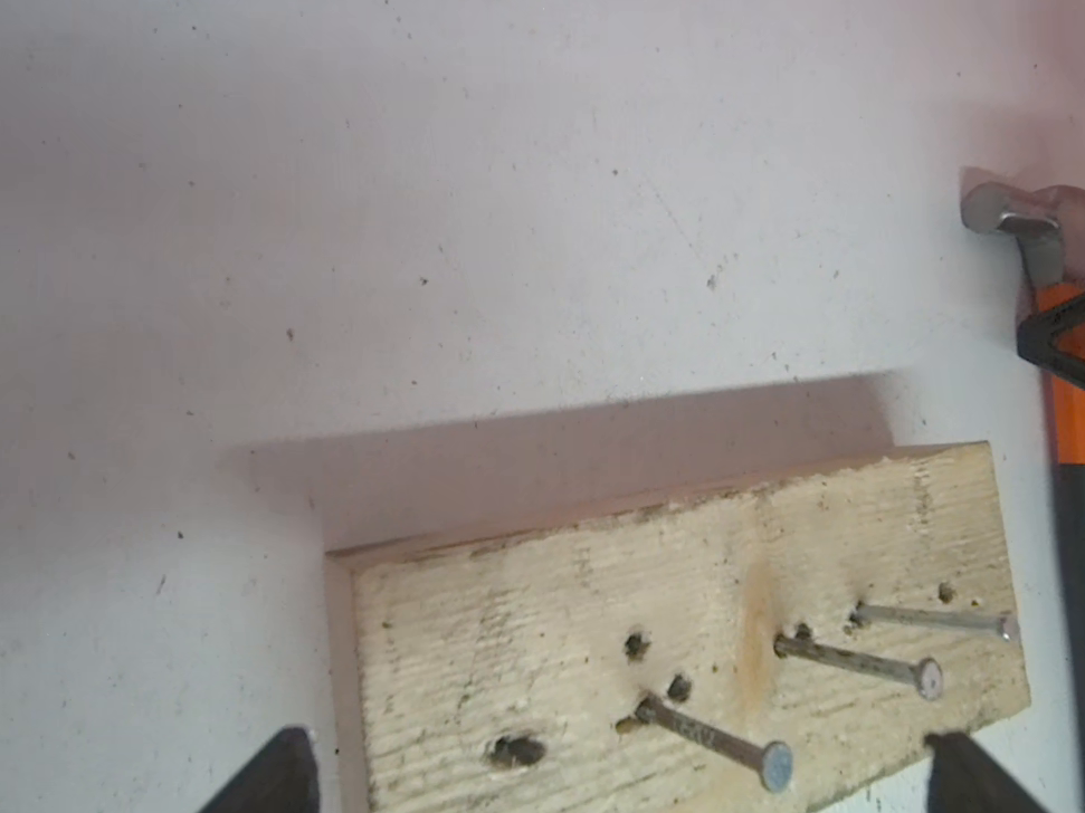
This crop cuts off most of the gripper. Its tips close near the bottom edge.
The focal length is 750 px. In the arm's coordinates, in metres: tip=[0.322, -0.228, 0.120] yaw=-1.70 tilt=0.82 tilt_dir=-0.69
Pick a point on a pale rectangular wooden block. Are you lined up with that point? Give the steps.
Pale rectangular wooden block: at (522, 618)
Spot straight below the gripper: (446, 674)
Gap right in the picture ≈ 0.016 m
Gap up in the picture ≈ 0.009 m
Picture right, in the arm's axes = (cos(yaw), sin(yaw)) = (cos(-1.70), sin(-1.70)) = (-0.129, -0.992)
Picture up, in the arm's axes = (-sin(yaw), cos(yaw)) = (0.992, -0.129)
Move = gap right × picture right + gap up × picture up = 0.016 × (-0.129, -0.992) + 0.009 × (0.992, -0.129) = (0.007, -0.017) m
New position = tip + move = (0.322, -0.228) + (0.007, -0.017) = (0.329, -0.245) m
Distance to move = √(0.007² + (-0.017)²) = 0.018 m
Lined up (within 0.02 m)? 0.018 < 0.02, so yes
